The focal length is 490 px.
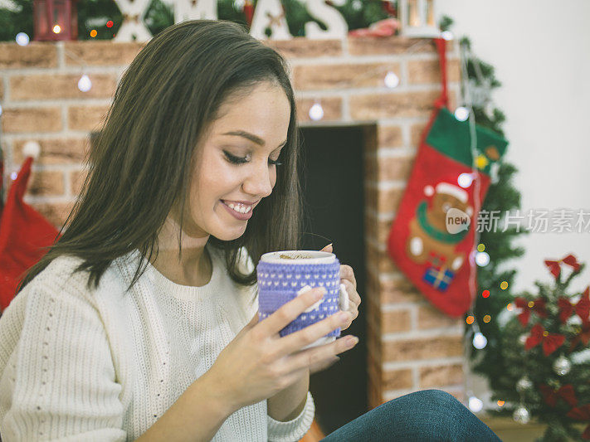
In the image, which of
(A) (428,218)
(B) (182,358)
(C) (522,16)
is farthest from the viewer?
(C) (522,16)

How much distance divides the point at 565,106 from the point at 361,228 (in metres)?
0.93

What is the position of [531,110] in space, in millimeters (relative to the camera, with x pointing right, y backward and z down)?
(911, -1883, -425)

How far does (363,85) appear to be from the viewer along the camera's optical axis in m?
1.57

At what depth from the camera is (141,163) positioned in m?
0.73

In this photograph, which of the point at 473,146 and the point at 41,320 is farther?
the point at 473,146

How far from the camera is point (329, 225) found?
6.06ft

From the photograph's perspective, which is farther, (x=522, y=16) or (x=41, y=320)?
(x=522, y=16)

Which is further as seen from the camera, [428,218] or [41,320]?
[428,218]

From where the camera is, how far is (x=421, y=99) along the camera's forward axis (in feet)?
5.21

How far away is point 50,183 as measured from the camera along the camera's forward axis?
1.50 metres

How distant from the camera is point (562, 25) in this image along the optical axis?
1874mm

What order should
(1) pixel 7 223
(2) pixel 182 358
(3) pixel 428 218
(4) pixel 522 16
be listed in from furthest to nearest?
(4) pixel 522 16 → (3) pixel 428 218 → (1) pixel 7 223 → (2) pixel 182 358

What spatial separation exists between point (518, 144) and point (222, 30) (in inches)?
58.4

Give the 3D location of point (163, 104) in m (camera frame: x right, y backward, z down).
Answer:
(-0.19, -0.71, -0.17)

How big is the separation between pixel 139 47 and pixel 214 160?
3.10ft

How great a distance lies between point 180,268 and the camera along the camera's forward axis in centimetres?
89

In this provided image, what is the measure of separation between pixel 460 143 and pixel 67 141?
4.00 ft

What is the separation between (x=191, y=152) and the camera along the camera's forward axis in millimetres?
723

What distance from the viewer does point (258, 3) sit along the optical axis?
153 cm

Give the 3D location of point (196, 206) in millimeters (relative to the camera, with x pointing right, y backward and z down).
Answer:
(-155, -772, -24)

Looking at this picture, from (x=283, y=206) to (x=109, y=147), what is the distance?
354mm

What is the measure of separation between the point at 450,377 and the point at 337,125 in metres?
0.93
